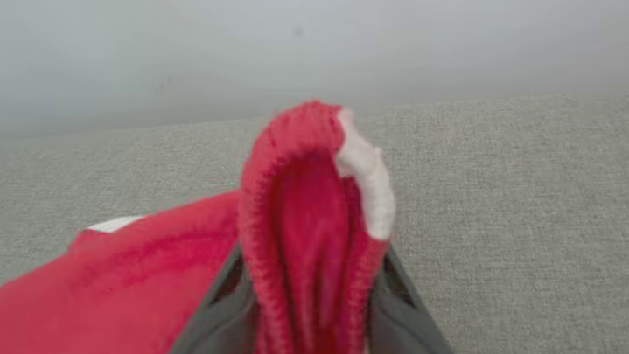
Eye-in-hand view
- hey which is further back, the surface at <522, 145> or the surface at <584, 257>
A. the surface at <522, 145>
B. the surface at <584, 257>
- A. the surface at <522, 145>
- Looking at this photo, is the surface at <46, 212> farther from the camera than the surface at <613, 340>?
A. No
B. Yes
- B. Yes
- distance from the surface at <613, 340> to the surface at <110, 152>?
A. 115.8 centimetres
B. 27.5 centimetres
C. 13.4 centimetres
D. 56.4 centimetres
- B. 27.5 centimetres
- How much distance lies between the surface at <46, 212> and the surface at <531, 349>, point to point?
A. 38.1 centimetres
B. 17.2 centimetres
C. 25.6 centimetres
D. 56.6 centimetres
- C. 25.6 centimetres
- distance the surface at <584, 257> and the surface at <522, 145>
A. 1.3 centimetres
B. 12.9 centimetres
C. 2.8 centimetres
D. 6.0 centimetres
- D. 6.0 centimetres
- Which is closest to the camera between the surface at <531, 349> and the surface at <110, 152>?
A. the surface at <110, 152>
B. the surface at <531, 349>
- B. the surface at <531, 349>
